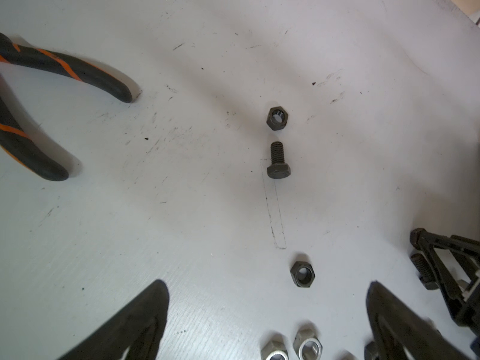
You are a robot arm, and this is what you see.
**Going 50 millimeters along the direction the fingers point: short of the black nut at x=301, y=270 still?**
yes

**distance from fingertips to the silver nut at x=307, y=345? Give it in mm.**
around 144 millimeters

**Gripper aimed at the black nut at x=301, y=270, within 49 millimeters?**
no

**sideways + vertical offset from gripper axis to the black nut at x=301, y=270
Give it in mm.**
right by 36 millimeters and down by 81 millimeters

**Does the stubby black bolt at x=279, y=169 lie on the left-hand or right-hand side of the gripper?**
right

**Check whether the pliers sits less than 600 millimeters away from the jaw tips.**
yes

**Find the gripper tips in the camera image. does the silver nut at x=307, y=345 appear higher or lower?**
lower

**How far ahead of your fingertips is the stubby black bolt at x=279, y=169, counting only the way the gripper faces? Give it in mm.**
around 117 millimeters

